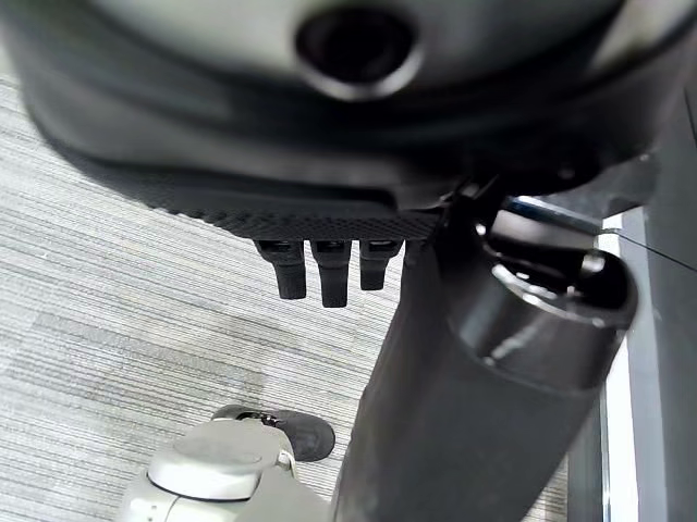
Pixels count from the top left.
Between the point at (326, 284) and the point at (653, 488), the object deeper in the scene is the point at (653, 488).
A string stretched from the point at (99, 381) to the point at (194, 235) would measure 10.5 in.
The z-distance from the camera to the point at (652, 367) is 23.5 in.
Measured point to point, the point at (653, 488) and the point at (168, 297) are 34.1 in apart.
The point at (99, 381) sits 19.4 in from the camera.
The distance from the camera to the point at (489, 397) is 2.4 in.
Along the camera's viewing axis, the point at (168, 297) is 21.9 in out.
